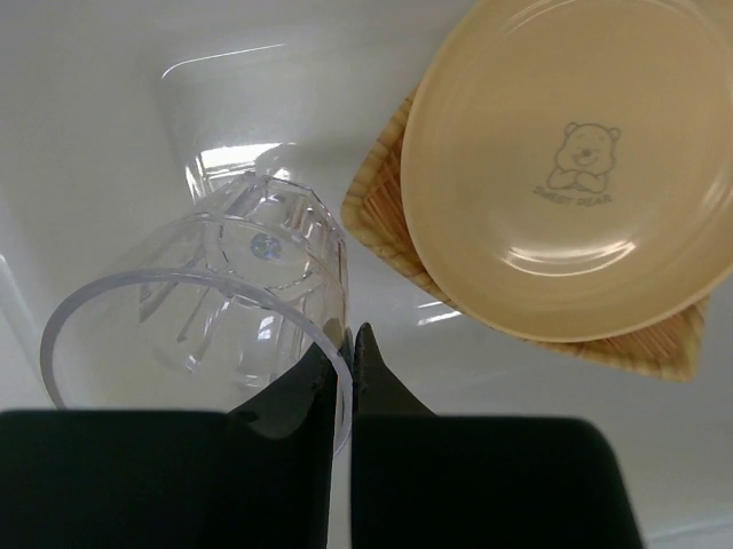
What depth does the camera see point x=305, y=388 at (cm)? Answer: 8.9 cm
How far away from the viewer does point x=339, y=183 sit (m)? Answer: 0.266 m
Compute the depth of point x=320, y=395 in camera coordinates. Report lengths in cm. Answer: 8.6 cm
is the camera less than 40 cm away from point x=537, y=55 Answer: yes
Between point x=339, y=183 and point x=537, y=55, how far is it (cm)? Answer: 12.3 cm
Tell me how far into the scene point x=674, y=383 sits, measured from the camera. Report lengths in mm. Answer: 346 mm
